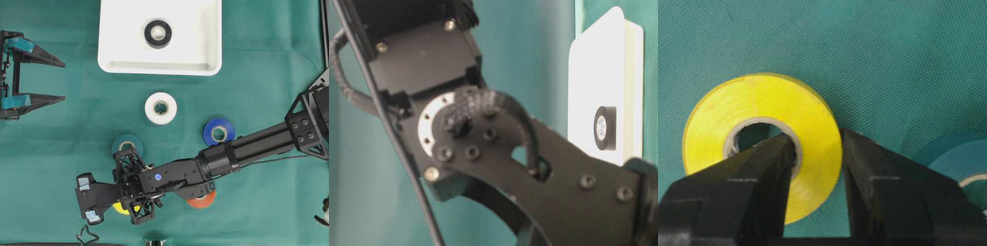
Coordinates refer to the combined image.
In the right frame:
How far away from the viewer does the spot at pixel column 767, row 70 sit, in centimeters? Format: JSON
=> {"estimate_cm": 16.7}
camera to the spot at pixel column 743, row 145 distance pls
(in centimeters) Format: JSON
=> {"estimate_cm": 16.5}
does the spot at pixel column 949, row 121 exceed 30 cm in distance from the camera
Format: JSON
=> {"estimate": false}
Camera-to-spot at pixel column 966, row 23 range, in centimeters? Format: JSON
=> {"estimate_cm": 16.4}
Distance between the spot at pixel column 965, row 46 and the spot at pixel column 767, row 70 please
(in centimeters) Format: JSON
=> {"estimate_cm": 10.0}
